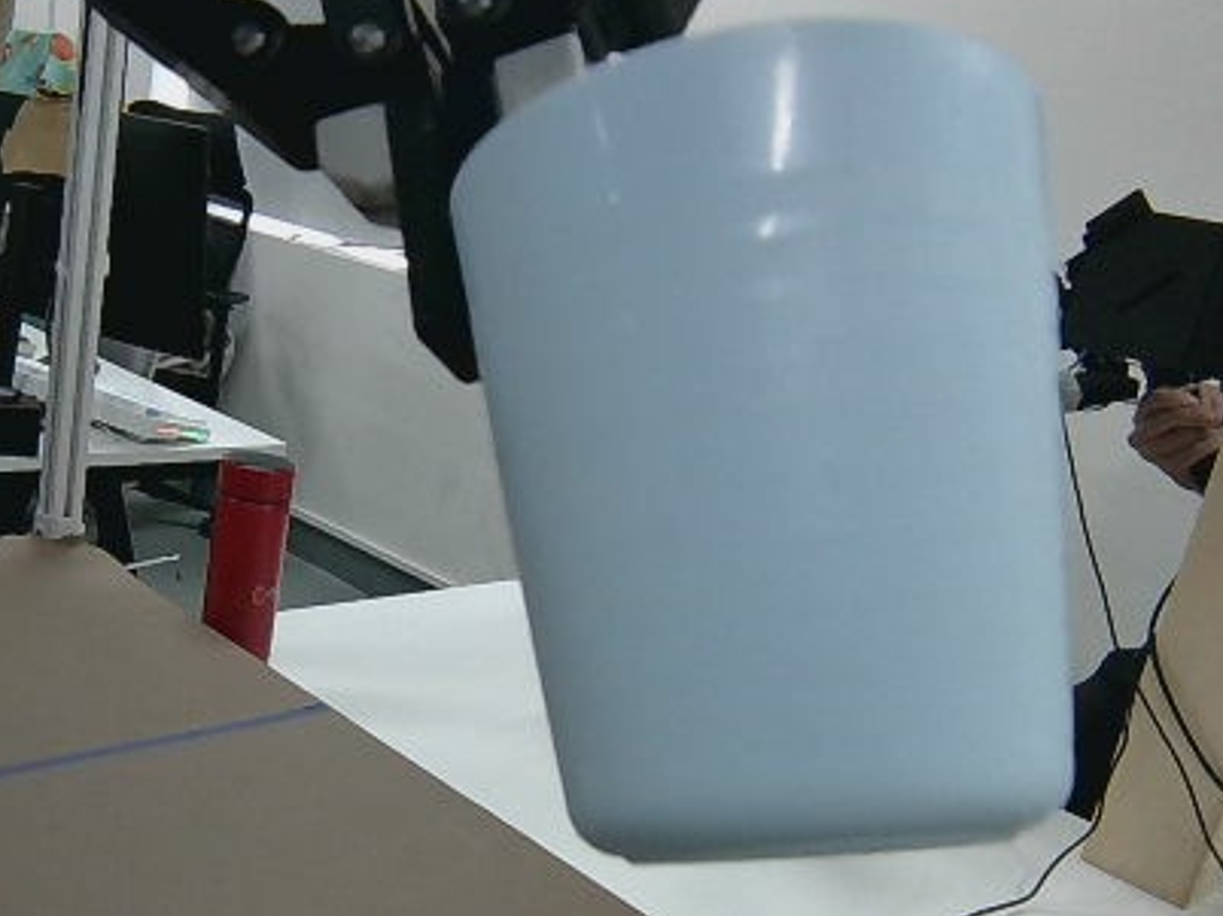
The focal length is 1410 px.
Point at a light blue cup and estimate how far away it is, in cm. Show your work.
Position in the image: (762, 266)
Endpoints: (733, 32), (815, 849)
Span in the image = sqrt((815 - 733)^2 + (849 - 32)^2) = 821 px
Real span ≈ 9.0 cm
Depth = focal length * real span / span in the image = 1410 * 9.0 / 821 = 15.5 cm
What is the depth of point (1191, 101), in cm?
230.9
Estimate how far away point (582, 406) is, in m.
0.16
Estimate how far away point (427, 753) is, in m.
1.22
